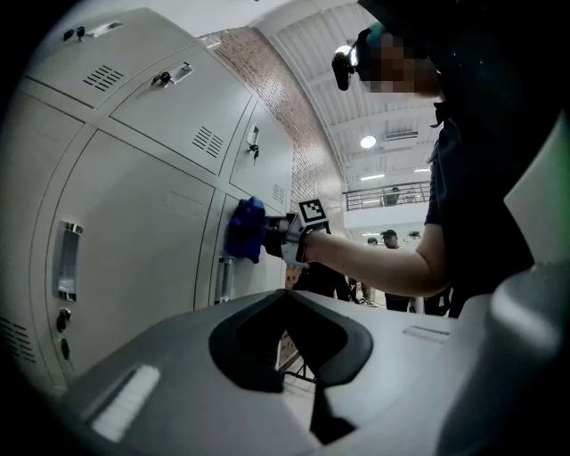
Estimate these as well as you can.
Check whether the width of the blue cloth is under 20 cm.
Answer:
Yes.
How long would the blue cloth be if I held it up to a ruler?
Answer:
14.9 cm.
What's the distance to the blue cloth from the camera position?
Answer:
31.3 cm.
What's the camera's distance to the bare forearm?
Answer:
29.1 cm.
